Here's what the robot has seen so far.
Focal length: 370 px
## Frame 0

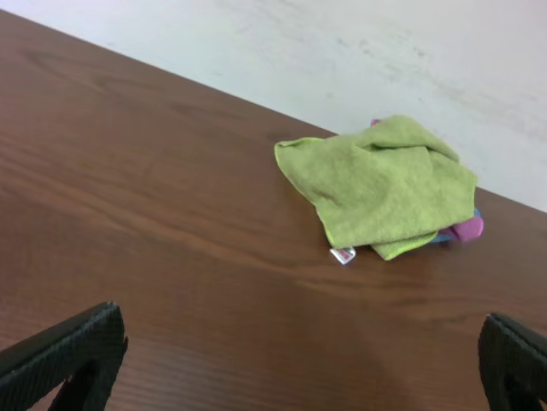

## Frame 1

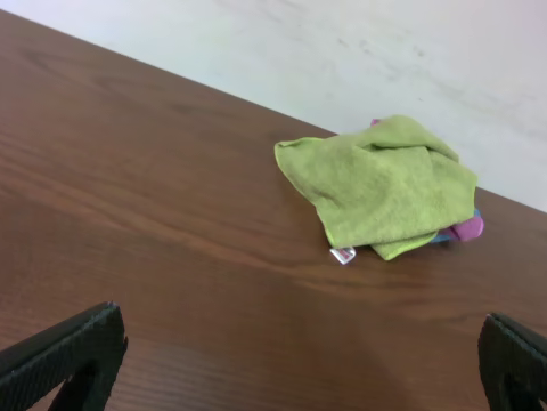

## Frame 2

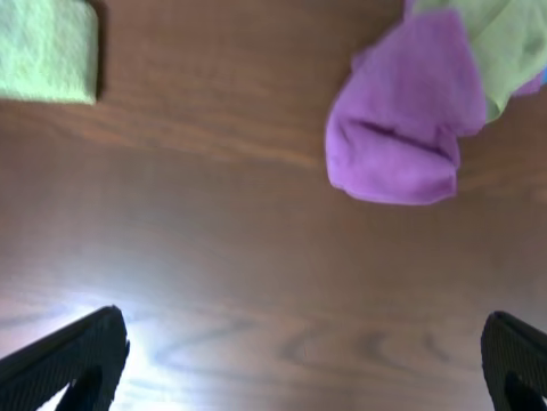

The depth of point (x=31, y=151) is 41 cm.
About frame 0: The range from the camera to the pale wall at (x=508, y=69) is 55 cm.
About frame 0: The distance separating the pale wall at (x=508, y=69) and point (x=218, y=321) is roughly 58 cm.
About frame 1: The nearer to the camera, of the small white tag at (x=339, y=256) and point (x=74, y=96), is the small white tag at (x=339, y=256).
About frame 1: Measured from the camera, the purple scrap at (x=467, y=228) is 46 cm away.
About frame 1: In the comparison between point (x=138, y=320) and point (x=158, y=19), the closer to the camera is point (x=138, y=320).
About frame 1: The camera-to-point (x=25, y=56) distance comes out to 49 cm.
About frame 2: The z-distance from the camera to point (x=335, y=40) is 44 cm.
